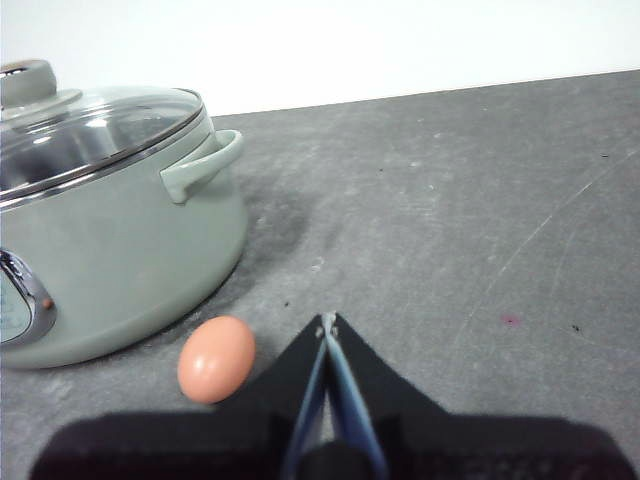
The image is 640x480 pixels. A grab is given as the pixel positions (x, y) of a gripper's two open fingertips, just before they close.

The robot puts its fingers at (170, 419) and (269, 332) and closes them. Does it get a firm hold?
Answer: Yes

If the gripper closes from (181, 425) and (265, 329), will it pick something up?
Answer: Yes

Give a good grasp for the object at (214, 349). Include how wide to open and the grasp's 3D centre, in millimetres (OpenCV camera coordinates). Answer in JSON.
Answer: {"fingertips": [[174, 413], [258, 332]], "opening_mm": 73, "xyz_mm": [-69, 85, 291]}

